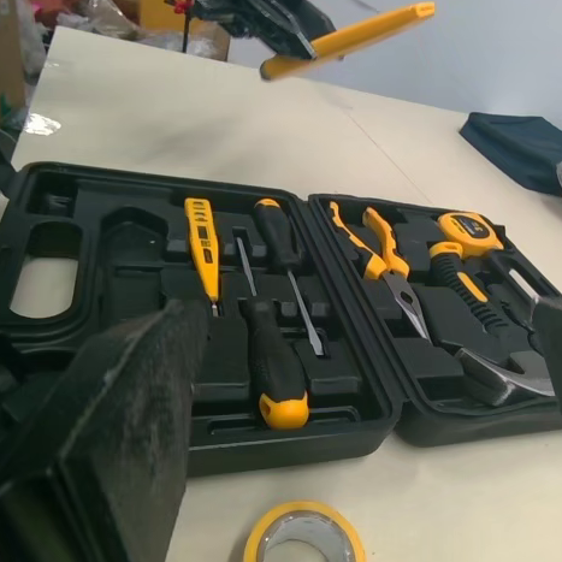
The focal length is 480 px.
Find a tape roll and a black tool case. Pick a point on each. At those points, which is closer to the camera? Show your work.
Tape roll: at (315, 524), depth ≈ 20.0 cm
Black tool case: at (160, 382), depth ≈ 7.3 cm
Depths: 7.3 < 20.0
Closer to the camera: black tool case
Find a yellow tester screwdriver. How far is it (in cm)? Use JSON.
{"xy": [202, 238], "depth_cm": 31.6}
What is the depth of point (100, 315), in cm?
24.0
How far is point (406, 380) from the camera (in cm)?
25.3
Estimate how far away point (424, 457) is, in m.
0.249
